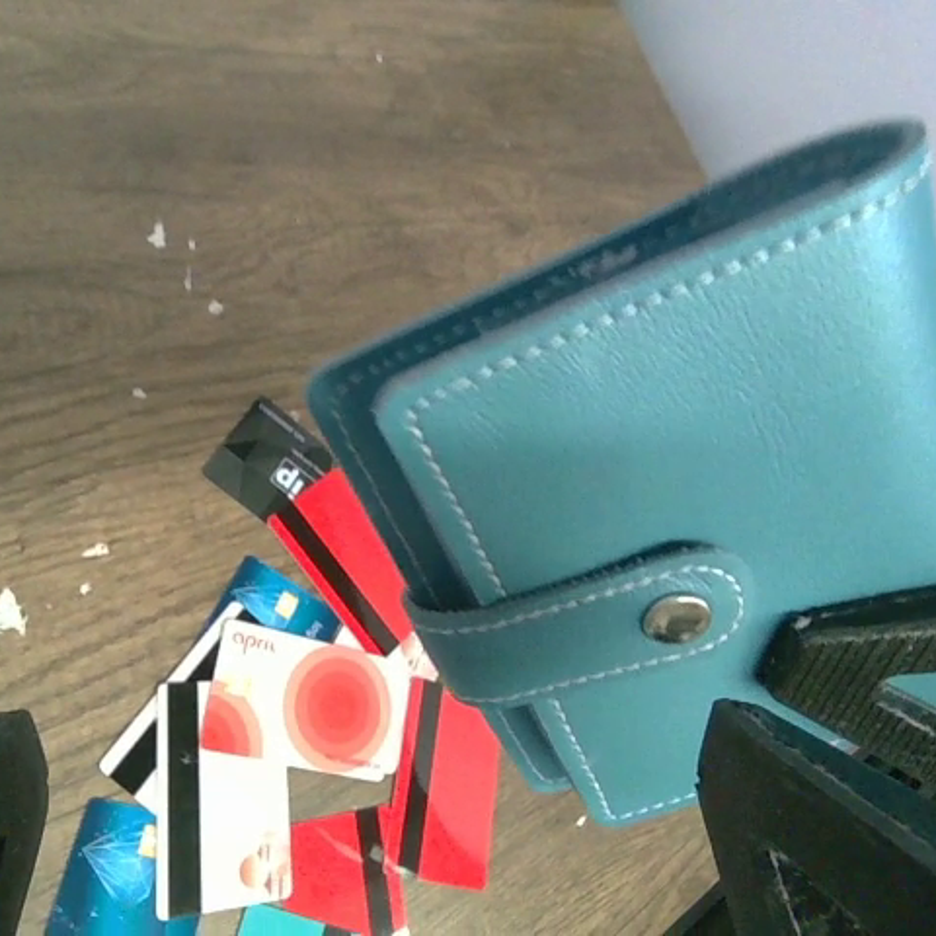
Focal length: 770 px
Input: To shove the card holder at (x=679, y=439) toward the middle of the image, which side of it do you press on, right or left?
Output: Right
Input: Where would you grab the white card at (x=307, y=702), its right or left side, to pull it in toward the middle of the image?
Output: Right
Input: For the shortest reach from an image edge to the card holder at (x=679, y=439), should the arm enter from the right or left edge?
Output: Right
